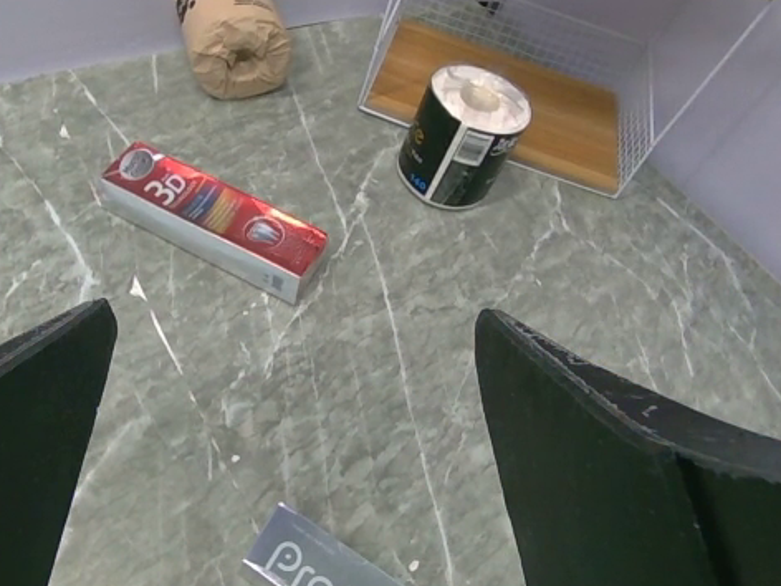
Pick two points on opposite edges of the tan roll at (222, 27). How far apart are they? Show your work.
Real size ~ 9.6 cm
Endpoints: (184, 39), (277, 12)
Size in pixels = sqrt((277 - 184)**2 + (39 - 12)**2) = 97 px
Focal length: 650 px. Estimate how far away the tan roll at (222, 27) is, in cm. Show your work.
Distance = focal length * real size / size in pixels = 650 * 9.6 / 97 = 64.3 cm
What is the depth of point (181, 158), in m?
0.628
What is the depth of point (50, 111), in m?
0.635
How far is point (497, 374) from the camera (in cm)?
13.2
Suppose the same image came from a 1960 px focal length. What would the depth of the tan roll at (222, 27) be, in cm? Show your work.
Distance = focal length * real size / size in pixels = 1960 * 9.6 / 97 = 194.0 cm
